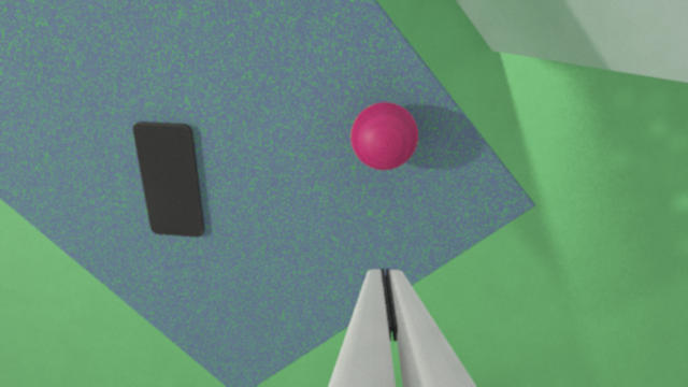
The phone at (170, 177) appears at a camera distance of 0.46 meters.
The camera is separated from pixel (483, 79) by 1.25 meters.
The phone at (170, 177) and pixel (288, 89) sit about 0.18 meters from each other.
